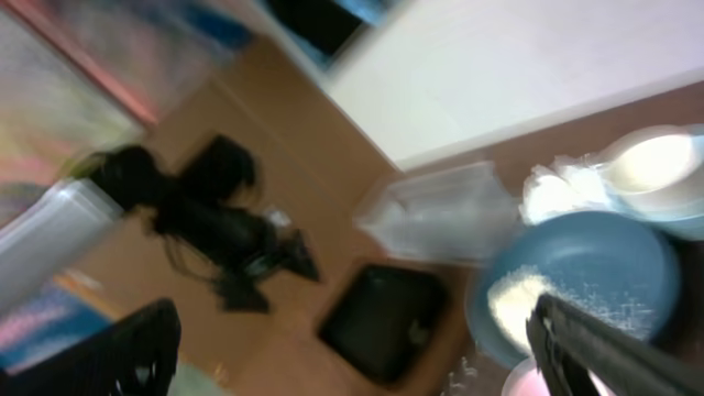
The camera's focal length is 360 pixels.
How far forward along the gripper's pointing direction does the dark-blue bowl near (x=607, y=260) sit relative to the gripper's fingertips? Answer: roughly 25.1 centimetres
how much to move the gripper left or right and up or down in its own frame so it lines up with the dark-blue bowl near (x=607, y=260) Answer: 28.0 centimetres right and 15.1 centimetres down
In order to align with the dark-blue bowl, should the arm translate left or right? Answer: right
